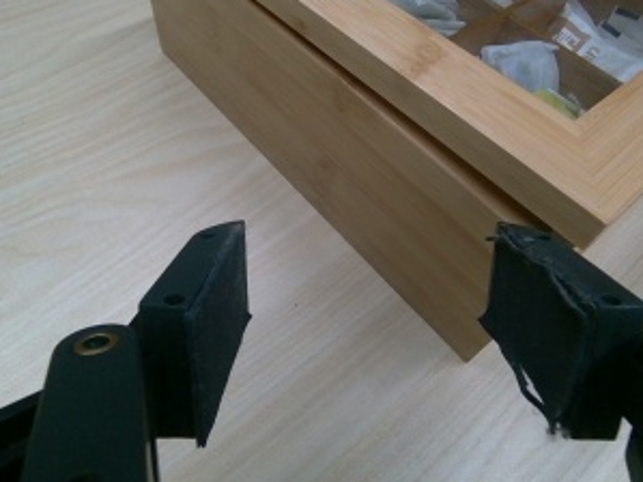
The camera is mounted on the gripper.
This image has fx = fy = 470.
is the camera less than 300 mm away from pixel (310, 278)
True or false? true
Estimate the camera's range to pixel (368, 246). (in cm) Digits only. 19.0
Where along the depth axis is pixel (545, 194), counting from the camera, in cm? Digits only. 11.1
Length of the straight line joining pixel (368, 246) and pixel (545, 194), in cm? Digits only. 8.7
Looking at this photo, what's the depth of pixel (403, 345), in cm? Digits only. 18.0
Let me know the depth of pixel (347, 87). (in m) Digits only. 0.147
